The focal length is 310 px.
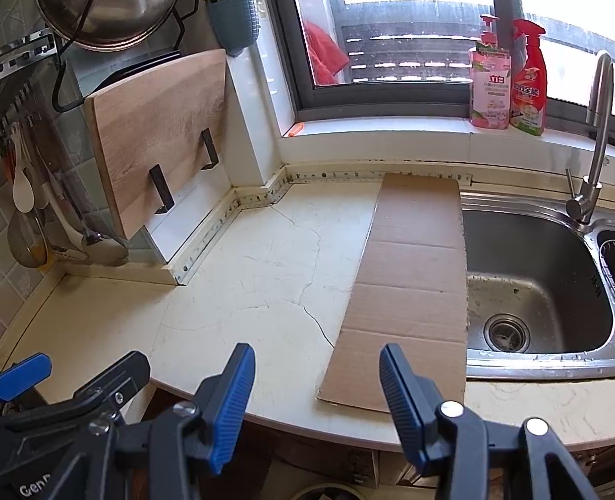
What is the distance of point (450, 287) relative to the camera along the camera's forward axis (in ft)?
1.276

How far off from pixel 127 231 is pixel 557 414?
0.625m

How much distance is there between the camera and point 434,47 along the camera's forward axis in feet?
1.888

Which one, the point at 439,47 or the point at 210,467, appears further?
the point at 439,47

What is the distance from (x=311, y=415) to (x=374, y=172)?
53.9 cm

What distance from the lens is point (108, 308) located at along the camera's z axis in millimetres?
525

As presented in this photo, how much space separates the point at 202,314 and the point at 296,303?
0.156 m

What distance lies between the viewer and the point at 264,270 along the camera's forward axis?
1.678 ft

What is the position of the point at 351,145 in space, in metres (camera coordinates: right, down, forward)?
(0.099, -0.240, 0.658)

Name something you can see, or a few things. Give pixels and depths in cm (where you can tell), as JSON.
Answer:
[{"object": "tap", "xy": [598, 155]}, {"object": "steel sink", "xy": [534, 287], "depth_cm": 56.4}]

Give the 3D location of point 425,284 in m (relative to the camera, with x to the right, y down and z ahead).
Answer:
(0.167, 0.047, 0.404)

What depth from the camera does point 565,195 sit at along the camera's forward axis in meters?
0.509

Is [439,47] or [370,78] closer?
[439,47]

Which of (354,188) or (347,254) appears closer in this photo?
(347,254)

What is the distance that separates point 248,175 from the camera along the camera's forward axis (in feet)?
2.194

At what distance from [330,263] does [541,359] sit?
352 mm

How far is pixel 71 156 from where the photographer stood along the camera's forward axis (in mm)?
392

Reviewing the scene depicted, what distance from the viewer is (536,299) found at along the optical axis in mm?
547
